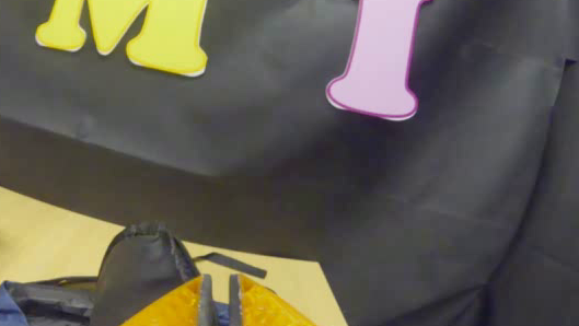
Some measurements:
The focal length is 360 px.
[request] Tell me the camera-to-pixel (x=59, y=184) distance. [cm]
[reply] 60.0 cm or so.
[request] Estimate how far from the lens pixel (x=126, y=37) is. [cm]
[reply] 56.0 cm, roughly.
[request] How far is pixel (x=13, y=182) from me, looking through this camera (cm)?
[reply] Somewhere near 58.6 cm.
